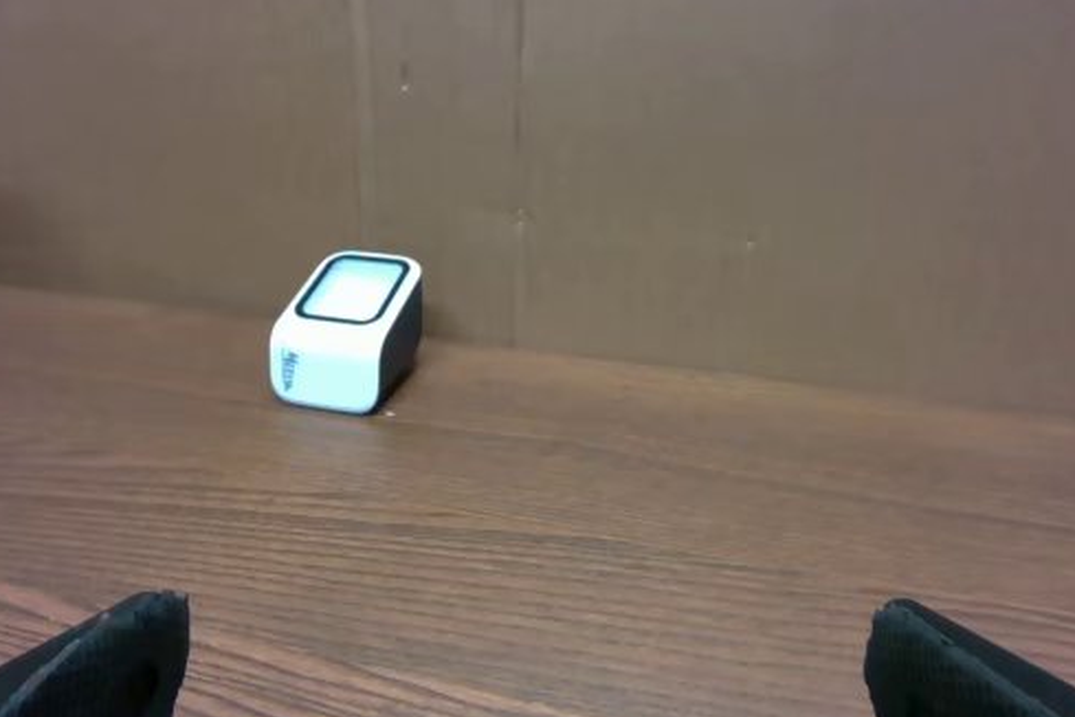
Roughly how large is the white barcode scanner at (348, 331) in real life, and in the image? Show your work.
Real size ≈ 11.0 cm
Edge pixels: (276, 325), (419, 338)
Apparent size = √((419 − 276)² + (338 − 325)²) = 144 px
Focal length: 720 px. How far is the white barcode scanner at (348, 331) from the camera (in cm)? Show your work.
Depth = focal length × real size ÷ apparent size = 720 × 11.0 ÷ 144 = 55.0 cm
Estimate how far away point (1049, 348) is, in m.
0.55
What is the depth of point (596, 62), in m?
0.55
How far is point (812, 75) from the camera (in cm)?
51.3
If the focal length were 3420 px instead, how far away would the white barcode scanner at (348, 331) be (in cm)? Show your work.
Depth = focal length × real size ÷ apparent size = 3420 × 11.0 ÷ 144 = 261.2 cm
